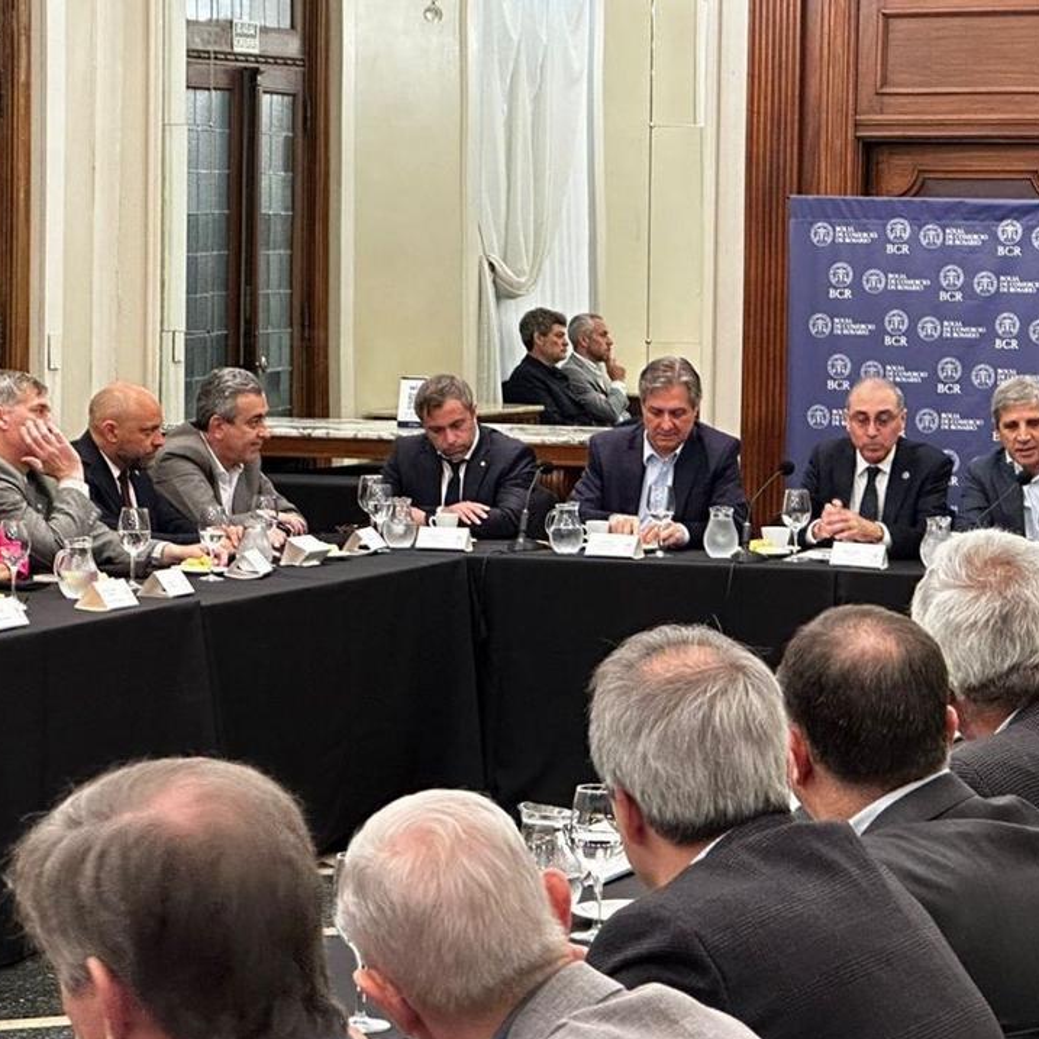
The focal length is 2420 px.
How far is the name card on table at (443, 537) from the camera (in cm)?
685.2
